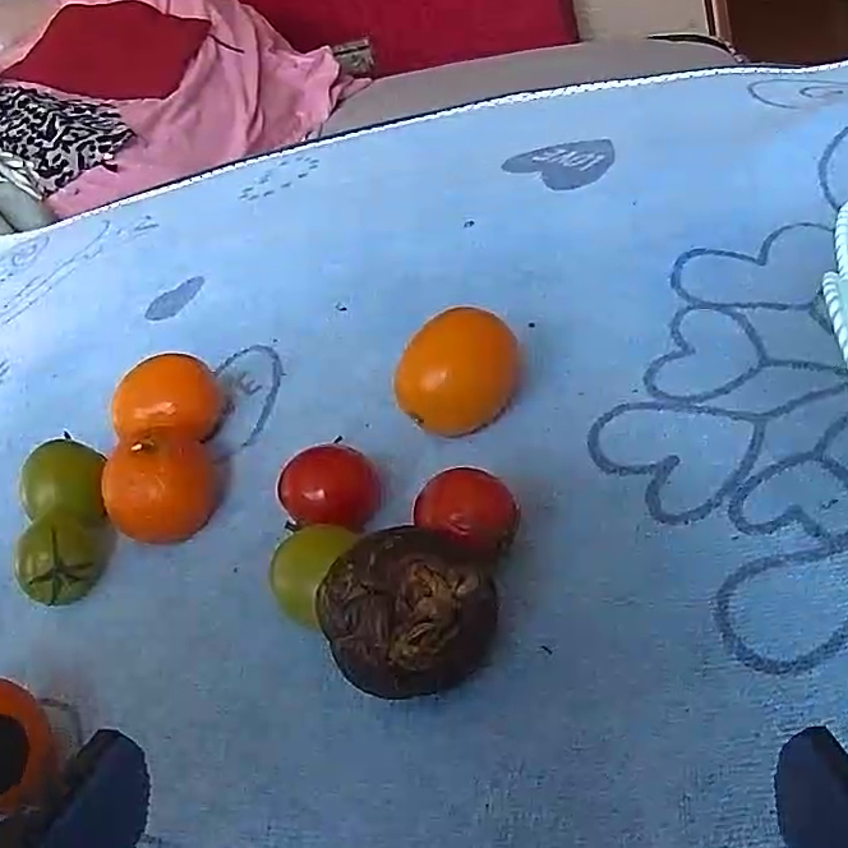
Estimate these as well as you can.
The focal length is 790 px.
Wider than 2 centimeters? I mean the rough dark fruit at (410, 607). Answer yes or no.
yes
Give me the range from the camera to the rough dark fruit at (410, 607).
16.9 centimeters
